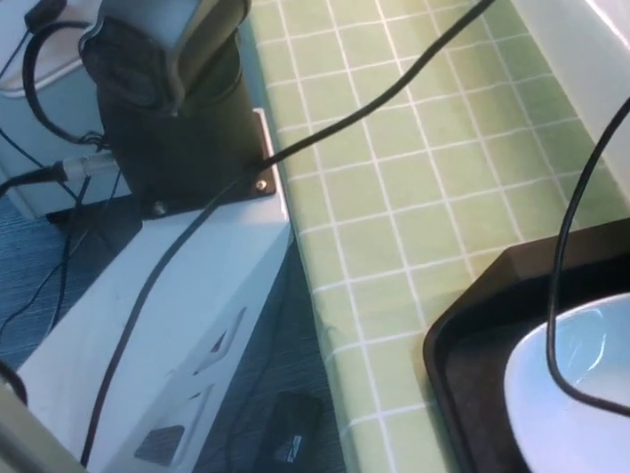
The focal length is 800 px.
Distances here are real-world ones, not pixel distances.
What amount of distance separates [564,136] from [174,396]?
321mm

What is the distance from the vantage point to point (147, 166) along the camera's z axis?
0.522 meters

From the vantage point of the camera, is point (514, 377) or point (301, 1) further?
point (301, 1)

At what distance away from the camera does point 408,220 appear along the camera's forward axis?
0.530 m

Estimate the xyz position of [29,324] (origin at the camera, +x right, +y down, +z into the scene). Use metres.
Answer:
(-0.428, 0.136, 1.301)

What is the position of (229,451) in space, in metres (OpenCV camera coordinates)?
(-0.118, 0.302, 1.154)

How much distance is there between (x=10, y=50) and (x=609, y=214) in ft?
1.944

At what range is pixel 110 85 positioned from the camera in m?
0.467

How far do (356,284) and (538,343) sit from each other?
0.122 m

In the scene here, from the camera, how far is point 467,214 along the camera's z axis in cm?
52.4

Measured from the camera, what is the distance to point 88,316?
566 mm

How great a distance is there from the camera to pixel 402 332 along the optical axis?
1.585ft

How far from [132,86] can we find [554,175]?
27.1cm

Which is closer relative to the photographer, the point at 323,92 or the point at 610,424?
the point at 610,424

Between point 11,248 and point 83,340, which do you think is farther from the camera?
point 11,248

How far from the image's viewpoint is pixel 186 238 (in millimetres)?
561

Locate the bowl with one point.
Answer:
(586,459)

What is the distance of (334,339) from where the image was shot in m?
0.488
